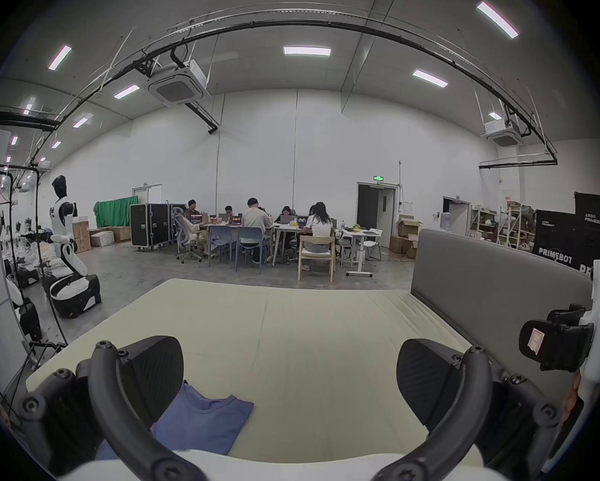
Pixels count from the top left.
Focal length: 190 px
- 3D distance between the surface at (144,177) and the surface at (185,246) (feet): 16
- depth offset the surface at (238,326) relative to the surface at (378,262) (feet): -11
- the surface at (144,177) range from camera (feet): 18
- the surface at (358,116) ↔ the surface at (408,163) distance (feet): 8
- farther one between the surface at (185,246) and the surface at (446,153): surface at (446,153)
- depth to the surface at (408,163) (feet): 19
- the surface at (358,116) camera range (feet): 18
